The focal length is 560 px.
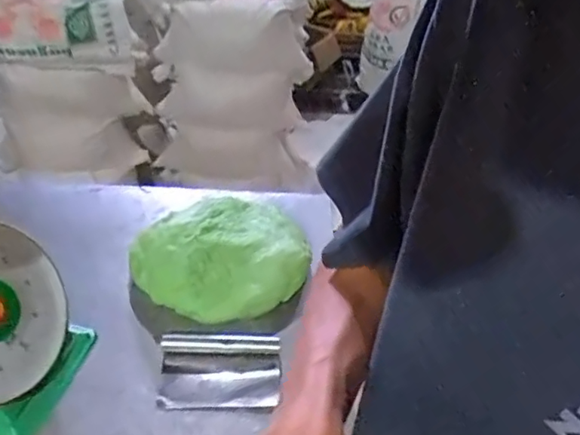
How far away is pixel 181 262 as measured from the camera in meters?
0.75

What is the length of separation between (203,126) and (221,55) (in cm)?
21.8

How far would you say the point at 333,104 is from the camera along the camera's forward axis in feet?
8.98

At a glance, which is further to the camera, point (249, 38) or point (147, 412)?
point (249, 38)

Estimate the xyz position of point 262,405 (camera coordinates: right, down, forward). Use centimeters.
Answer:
(-3.3, 22.2, 65.4)

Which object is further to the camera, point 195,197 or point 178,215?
point 195,197

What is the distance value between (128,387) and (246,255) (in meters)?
0.23

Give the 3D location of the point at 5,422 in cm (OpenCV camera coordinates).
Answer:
(-31.3, 22.6, 61.4)

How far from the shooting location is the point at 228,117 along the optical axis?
5.450 feet

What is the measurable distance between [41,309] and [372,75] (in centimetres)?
245.3

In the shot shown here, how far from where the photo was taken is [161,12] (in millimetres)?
1589

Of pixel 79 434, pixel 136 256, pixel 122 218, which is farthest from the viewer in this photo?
pixel 122 218

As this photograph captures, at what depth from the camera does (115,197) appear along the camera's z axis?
92.5cm

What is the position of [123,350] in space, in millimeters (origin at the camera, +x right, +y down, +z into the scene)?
(-210, 167, 703)

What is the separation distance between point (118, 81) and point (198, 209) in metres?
0.81

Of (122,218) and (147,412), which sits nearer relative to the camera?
(147,412)

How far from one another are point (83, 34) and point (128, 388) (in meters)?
1.01

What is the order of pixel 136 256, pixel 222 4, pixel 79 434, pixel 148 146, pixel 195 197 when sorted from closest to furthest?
pixel 79 434, pixel 136 256, pixel 195 197, pixel 222 4, pixel 148 146

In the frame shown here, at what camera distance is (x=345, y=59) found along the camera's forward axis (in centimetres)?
277.4

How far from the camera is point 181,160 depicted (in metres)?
1.82

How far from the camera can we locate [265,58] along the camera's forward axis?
1.60 meters

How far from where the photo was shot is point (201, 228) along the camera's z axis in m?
0.79

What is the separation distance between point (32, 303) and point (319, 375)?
1.530ft
